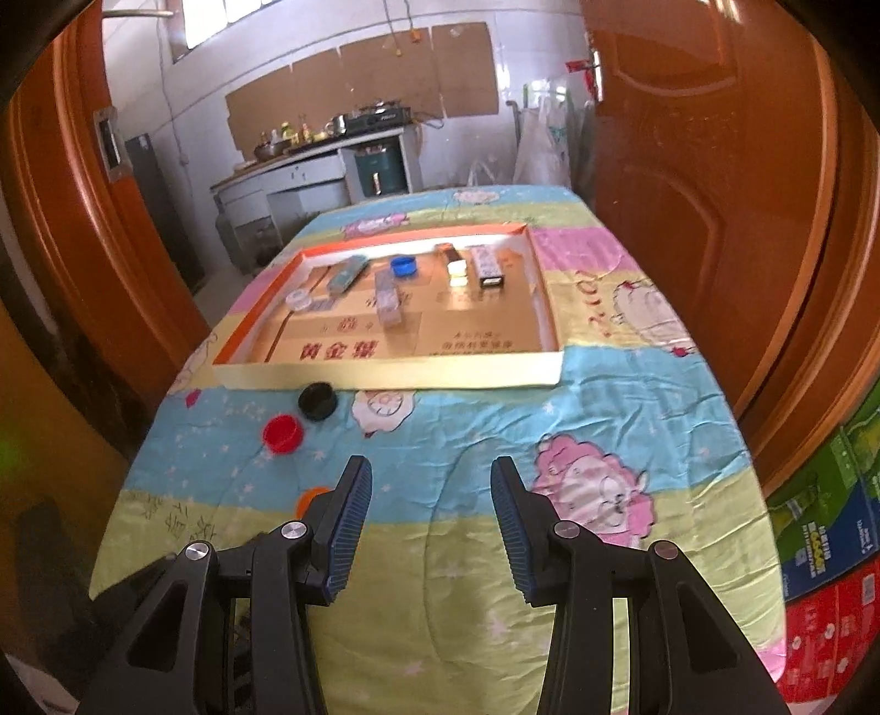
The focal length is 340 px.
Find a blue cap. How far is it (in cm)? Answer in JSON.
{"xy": [405, 267], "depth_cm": 36.2}
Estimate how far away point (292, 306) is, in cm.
34.3
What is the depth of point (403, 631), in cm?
13.6
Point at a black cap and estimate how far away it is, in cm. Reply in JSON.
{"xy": [318, 402], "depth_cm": 24.5}
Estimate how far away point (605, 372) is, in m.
0.234
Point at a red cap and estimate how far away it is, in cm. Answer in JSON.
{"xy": [282, 433], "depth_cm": 23.4}
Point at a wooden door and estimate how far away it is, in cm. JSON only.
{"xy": [688, 193], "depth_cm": 44.9}
